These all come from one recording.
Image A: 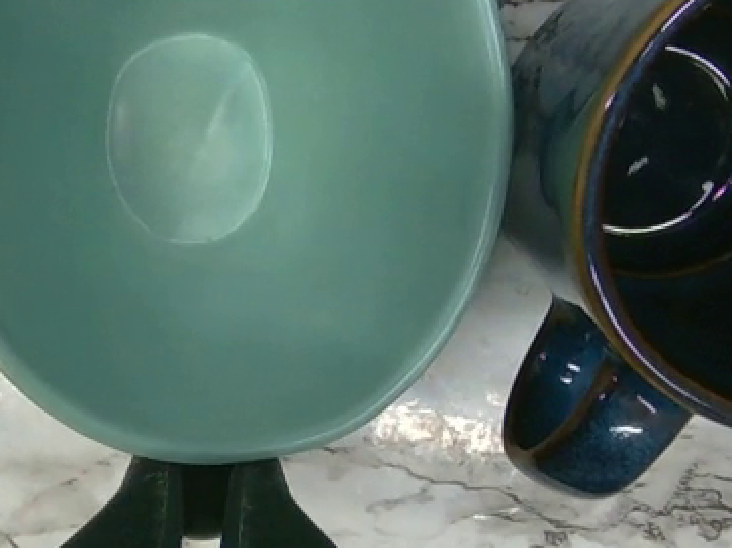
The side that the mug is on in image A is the right.
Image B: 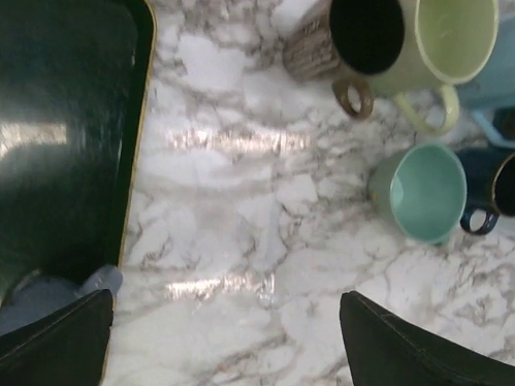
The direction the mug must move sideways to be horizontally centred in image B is left.
